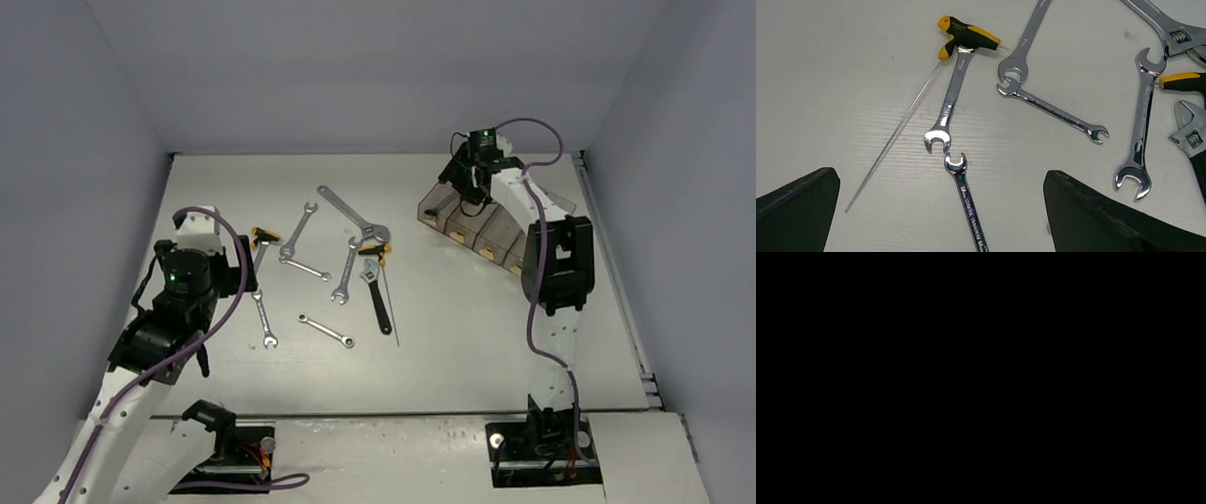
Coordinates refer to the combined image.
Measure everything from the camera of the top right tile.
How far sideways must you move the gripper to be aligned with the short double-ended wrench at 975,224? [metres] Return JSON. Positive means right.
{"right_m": 0.03}
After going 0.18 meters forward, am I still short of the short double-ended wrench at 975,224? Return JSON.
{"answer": false}
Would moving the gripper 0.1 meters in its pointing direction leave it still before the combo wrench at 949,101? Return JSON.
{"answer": true}
